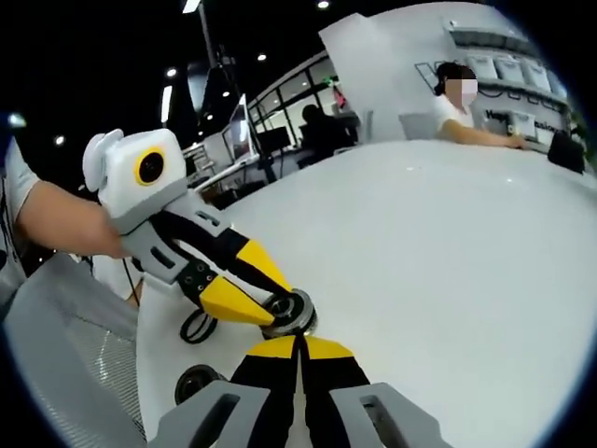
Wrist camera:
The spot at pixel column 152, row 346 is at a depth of 0.146m.
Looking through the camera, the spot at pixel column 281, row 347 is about 0.086m away.
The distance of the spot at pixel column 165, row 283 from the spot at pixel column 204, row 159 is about 4.829m.
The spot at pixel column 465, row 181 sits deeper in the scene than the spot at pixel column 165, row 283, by 0.139m.
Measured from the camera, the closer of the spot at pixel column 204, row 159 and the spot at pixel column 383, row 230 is the spot at pixel column 383, row 230.
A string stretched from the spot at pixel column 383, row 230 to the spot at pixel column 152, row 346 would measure 0.292m.
